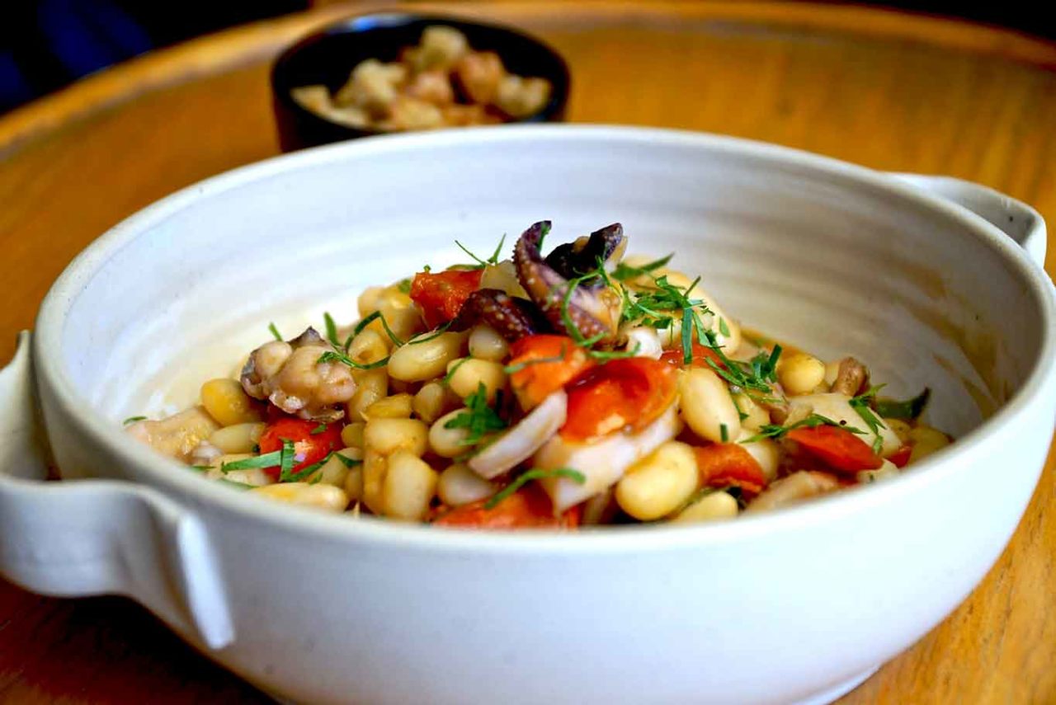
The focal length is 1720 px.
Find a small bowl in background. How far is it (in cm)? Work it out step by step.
Pixel: (388, 46)
Endpoints: (271, 80), (554, 51)
Size in pixels = sqrt((554 - 271)**2 + (80 - 51)**2) = 284 px
Physical size ~ 9.6 cm
Depth = focal length * physical size / size in pixels = 1720 * 9.6 / 284 = 58.1 cm
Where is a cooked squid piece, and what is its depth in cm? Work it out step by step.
Pixel: (557, 285)
Endpoints: (521, 234), (615, 335)
Size in pixels = sqrt((615 - 521)**2 + (335 - 234)**2) = 138 px
Physical size ~ 2.9 cm
Depth = focal length * physical size / size in pixels = 1720 * 2.9 / 138 = 36.1 cm
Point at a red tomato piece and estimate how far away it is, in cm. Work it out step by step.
Pixel: (512, 513)
Endpoints: (433, 521), (580, 509)
Size in pixels = sqrt((580 - 433)**2 + (521 - 509)**2) = 147 px
Physical size ~ 2.9 cm
Depth = focal length * physical size / size in pixels = 1720 * 2.9 / 147 = 33.9 cm
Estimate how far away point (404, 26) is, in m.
0.600
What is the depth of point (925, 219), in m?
0.423
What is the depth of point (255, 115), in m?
0.591
